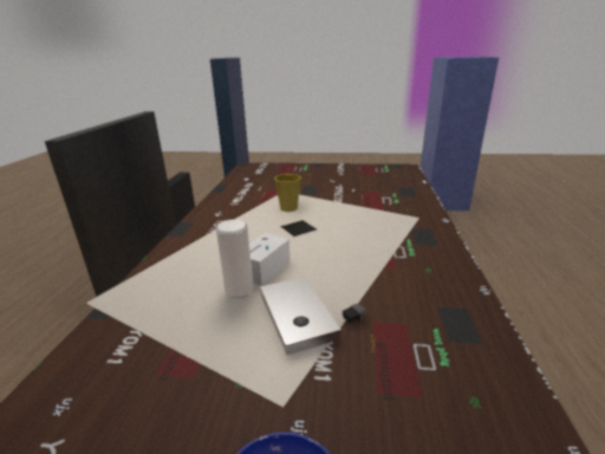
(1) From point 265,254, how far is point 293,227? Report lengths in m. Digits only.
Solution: 0.228
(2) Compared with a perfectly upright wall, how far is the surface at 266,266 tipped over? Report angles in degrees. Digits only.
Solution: 0
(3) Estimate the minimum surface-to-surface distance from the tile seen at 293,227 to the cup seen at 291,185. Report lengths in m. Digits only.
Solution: 0.066
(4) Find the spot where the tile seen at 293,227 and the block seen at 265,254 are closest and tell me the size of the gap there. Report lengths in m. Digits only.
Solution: 0.097
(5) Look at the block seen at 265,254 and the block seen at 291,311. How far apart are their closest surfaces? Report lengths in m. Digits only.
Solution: 0.031
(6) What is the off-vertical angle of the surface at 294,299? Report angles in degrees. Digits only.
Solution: 90
